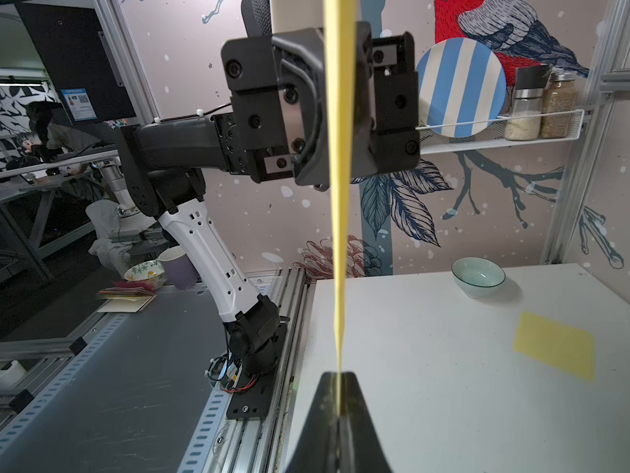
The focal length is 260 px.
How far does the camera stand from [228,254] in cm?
47.7

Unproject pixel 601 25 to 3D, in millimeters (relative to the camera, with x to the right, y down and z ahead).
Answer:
(594, -409, 495)

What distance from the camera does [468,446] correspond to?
14.65 inches

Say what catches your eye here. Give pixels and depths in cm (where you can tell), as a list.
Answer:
- paper (340,204)
- teal bowl (477,276): 63.3 cm

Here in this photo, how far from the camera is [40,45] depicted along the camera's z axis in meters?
0.630

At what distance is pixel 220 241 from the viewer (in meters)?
0.472

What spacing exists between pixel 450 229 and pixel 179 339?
29.50 inches

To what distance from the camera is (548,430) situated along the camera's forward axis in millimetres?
367

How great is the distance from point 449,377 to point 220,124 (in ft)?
1.691

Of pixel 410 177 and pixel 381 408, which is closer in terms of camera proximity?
pixel 381 408

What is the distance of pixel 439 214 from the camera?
0.714 metres

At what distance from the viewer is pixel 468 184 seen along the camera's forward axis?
0.669 metres

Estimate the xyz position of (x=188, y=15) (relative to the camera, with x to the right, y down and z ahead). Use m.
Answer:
(-0.263, -0.431, 0.576)

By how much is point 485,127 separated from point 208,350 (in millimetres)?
754

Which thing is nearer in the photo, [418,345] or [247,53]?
[247,53]

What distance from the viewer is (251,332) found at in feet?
1.514

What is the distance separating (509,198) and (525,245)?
0.158 meters
